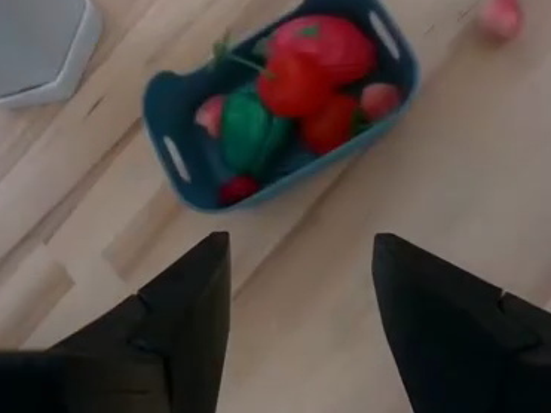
What's the forward offset of the small teal-blue plastic tub at (281,94) from the fingertips along the tool axis? (Unit: cm) -> 17.6 cm.
What's the forward offset of the big red toy tomato at (323,46) from the fingertips along the tool axis? (Unit: cm) -> 19.8 cm.
What's the forward offset of the green toy vegetable at (253,131) from the fingertips along the tool axis? (Unit: cm) -> 18.9 cm.
